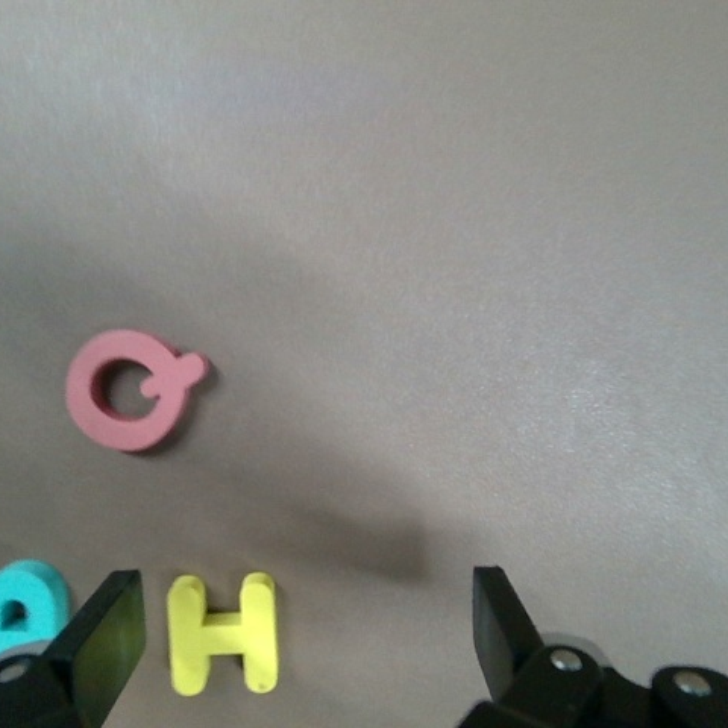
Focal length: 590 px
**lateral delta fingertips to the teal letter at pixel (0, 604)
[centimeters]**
left 8.5 centimeters

